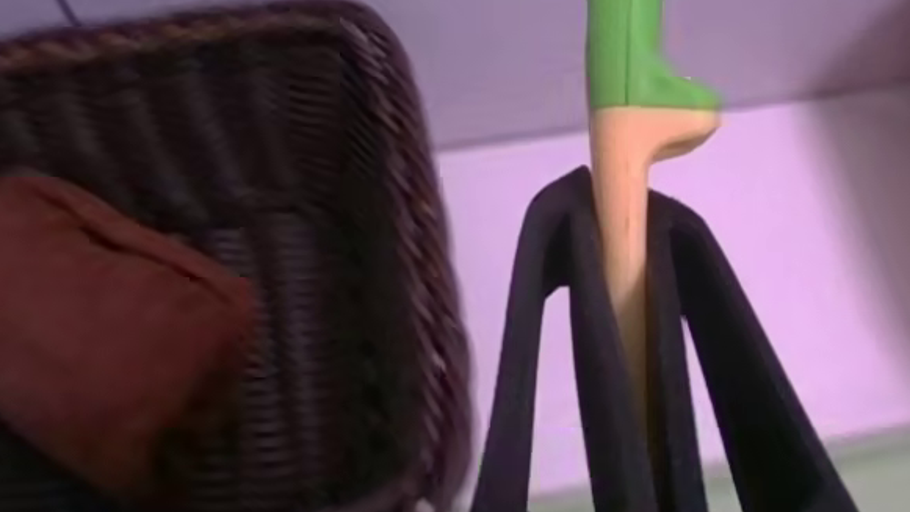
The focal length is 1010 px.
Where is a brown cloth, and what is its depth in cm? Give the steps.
Location: (57, 307)
Edges: (4, 421), (130, 220)
Apparent size = sqrt((130 - 4)^2 + (421 - 220)^2) = 237 px
Physical size ≈ 7.8 cm
Depth = focal length * physical size / apparent size = 1010 * 7.8 / 237 = 33.2 cm
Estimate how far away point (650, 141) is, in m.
0.13
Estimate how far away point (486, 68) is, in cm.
41.4
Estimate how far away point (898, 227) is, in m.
0.44
